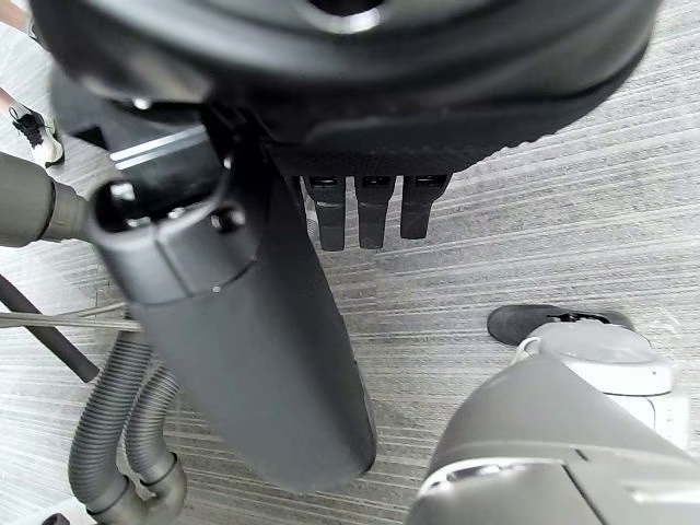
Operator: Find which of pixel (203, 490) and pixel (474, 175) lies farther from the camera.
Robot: pixel (203, 490)
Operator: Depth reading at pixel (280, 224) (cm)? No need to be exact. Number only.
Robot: 6
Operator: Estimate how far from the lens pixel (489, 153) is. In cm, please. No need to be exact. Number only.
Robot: 7
